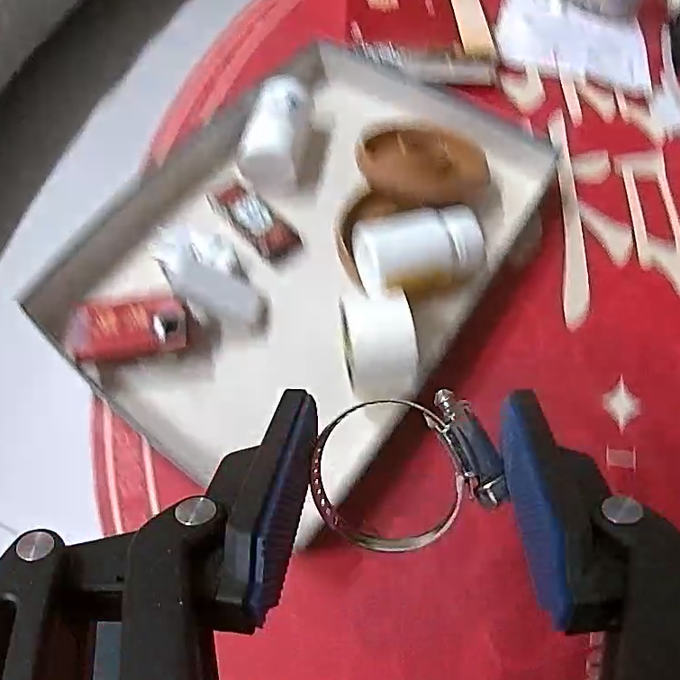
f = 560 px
depth reading for the white tape roll seen at <377, 329>	9.9 inches
breadth of the white tape roll seen at <377, 329>	1.3 inches
the white tape roll seen at <377, 329> actual length	1.9 inches
